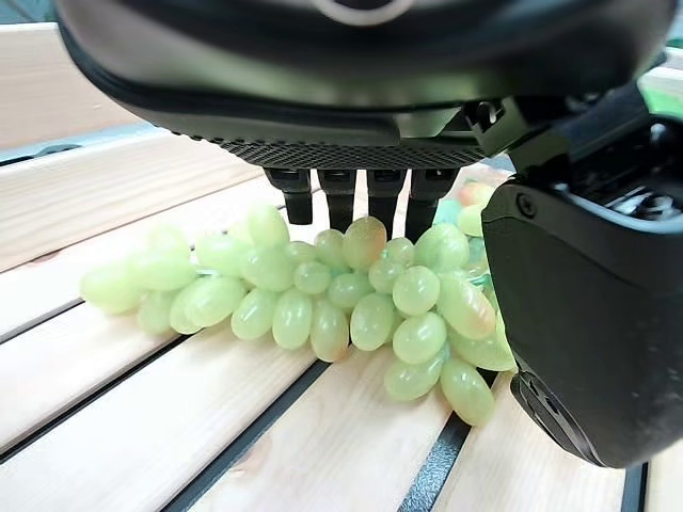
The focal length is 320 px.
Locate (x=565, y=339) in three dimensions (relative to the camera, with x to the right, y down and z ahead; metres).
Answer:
(0.046, 0.016, 0.072)

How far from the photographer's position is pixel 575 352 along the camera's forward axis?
7.1 centimetres

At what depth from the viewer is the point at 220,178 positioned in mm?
294

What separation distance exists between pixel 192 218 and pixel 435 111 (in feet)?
0.815

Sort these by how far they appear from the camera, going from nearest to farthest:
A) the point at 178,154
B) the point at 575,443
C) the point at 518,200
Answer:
the point at 518,200, the point at 575,443, the point at 178,154

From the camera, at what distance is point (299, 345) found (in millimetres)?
145

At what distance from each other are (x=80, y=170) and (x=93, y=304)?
0.113m

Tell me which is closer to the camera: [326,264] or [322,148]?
[322,148]

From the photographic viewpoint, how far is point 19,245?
0.202 meters

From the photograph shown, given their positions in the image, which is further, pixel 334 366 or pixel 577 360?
pixel 334 366

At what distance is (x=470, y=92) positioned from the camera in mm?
51

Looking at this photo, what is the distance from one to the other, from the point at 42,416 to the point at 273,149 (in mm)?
154

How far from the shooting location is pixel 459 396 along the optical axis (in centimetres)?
12.9

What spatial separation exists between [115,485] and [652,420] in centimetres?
16.3

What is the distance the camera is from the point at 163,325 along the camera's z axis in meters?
0.158

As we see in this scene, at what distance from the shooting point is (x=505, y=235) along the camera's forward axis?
0.072 meters

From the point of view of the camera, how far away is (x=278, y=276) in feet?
0.471

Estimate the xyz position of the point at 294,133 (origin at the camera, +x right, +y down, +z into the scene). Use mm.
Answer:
(-13, -26, 64)

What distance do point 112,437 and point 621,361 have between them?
170 mm

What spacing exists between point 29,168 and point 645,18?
28.7 cm

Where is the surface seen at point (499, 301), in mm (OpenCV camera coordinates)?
(38, 9, 87)

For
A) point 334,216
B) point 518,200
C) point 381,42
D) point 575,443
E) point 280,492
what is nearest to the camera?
point 381,42

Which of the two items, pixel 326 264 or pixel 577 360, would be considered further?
pixel 326 264
